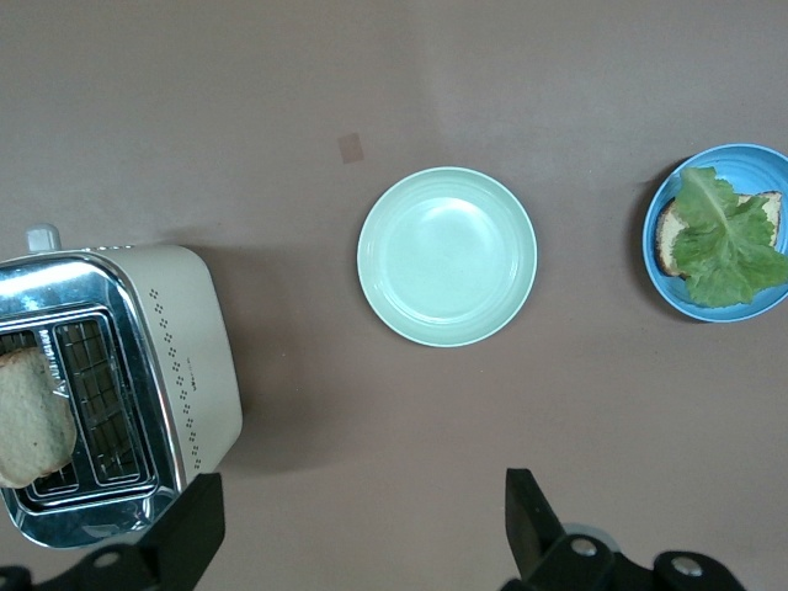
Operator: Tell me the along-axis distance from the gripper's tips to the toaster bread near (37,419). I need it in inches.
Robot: Approx. 8.3 inches.
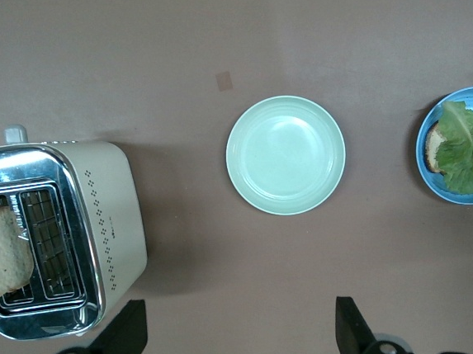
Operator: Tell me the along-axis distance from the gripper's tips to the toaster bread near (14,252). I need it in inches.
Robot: Approx. 8.7 inches.
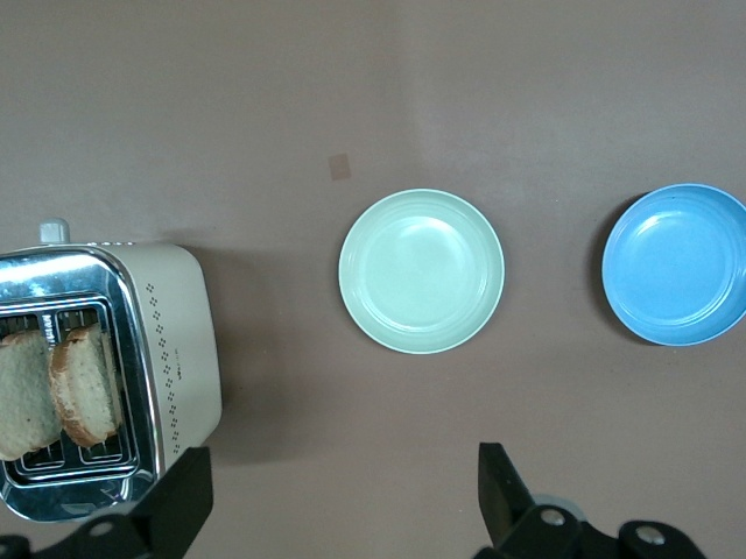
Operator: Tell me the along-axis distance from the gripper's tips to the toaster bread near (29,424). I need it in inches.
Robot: Approx. 8.6 inches.
